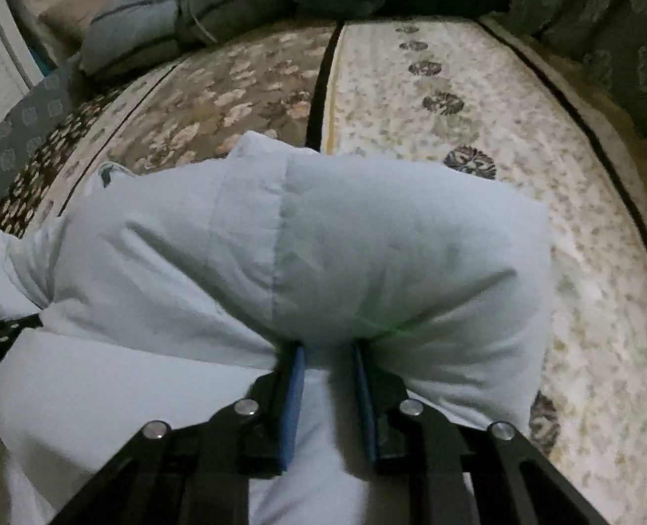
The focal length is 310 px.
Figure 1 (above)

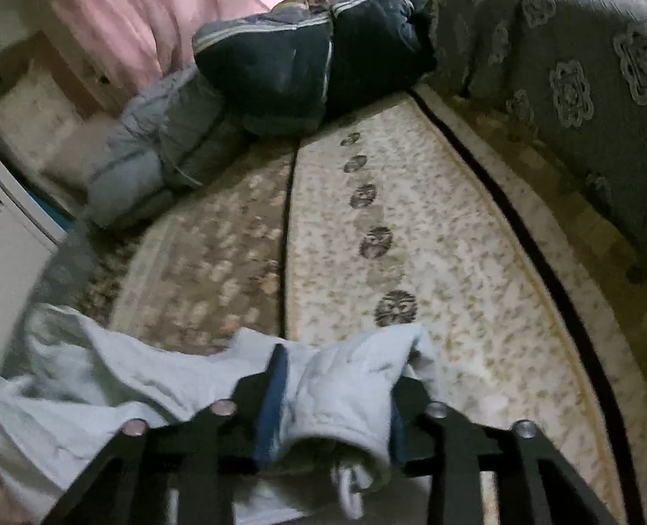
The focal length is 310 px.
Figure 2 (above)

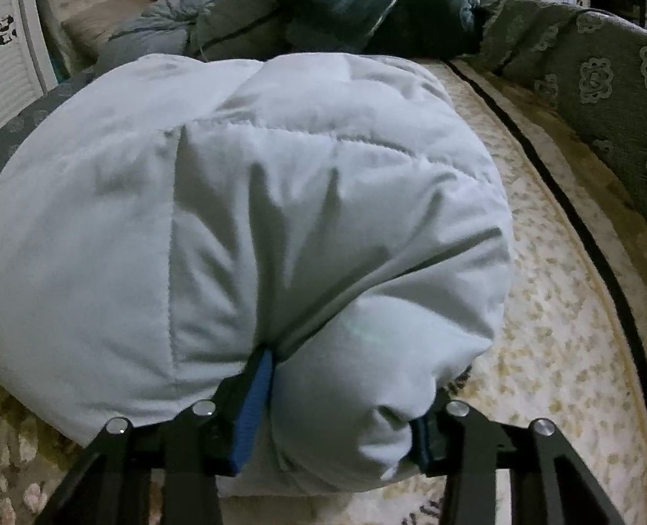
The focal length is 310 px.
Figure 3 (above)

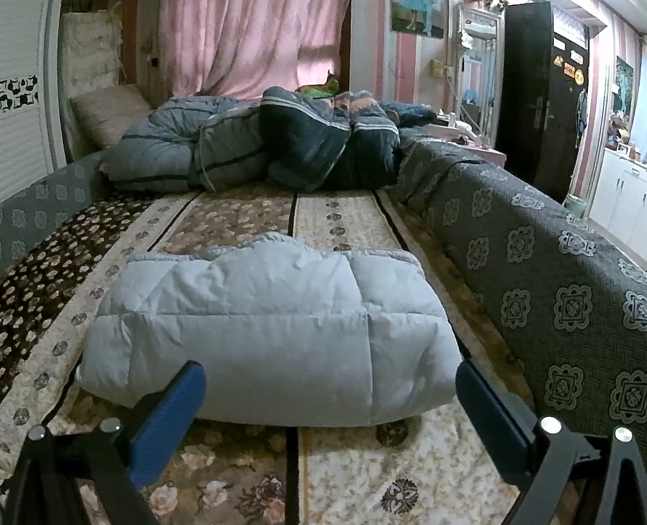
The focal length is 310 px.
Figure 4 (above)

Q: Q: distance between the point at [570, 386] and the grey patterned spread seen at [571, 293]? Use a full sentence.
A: The actual distance between the point at [570, 386] and the grey patterned spread seen at [571, 293] is close to 14.2 centimeters.
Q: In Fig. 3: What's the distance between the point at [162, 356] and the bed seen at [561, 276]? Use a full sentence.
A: From the point at [162, 356] to the bed seen at [561, 276] it is 24.7 centimeters.
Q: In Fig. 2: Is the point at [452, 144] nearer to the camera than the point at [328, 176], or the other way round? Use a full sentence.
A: Looking at the point at [328, 176] and the point at [452, 144], what sits nearer the lens is the point at [452, 144].
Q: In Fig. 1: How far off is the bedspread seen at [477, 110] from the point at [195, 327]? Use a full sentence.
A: The distance separating the point at [195, 327] and the bedspread seen at [477, 110] is roughly 32.4 centimeters.
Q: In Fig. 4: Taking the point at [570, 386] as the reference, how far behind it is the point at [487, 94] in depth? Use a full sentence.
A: The camera's distance to the point at [487, 94] is greater than its distance to the point at [570, 386] by 163.9 centimeters.
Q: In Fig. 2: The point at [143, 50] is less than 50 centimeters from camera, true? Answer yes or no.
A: no
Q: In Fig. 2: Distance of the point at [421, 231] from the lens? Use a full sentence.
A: The camera is separated from the point at [421, 231] by 35.6 centimeters.
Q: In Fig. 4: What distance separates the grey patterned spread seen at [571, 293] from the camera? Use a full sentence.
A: The estimated depth of the grey patterned spread seen at [571, 293] from the camera is 35.2 centimeters.
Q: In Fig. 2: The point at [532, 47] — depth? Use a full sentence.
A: The camera is separated from the point at [532, 47] by 23.7 centimeters.
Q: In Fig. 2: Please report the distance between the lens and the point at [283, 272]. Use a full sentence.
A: The camera is separated from the point at [283, 272] by 43.0 centimeters.
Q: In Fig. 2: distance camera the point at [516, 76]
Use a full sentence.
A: In camera coordinates, the point at [516, 76] has a depth of 29.6 centimeters.
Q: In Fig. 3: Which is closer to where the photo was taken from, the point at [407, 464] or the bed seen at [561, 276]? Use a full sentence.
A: Out of the point at [407, 464] and the bed seen at [561, 276], closest to the camera is the point at [407, 464].
